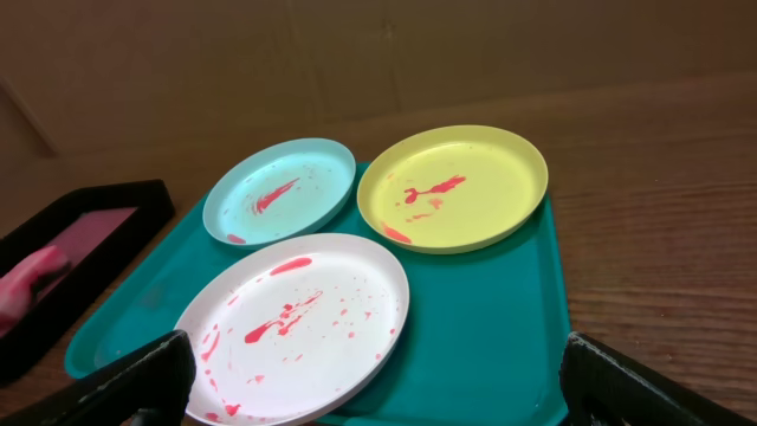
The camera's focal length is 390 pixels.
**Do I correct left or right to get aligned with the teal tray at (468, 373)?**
right

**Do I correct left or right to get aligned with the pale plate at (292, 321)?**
left

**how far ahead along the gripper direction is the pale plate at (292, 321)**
approx. 0.168 meters

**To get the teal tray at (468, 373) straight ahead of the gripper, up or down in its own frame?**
down

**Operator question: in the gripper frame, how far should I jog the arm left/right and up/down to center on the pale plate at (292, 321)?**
left by 0.066 meters; down by 0.134 meters

